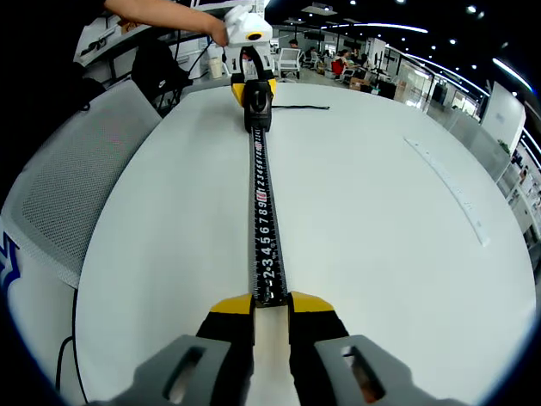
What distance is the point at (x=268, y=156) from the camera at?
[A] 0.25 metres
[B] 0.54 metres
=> A
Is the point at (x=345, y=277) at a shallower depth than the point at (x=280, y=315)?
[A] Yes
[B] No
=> B
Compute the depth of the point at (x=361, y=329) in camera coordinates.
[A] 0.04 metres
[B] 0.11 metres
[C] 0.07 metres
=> B
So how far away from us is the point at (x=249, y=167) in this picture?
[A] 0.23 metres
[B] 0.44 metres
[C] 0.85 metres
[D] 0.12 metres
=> A
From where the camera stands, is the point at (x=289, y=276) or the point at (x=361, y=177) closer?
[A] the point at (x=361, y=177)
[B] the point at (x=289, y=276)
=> B
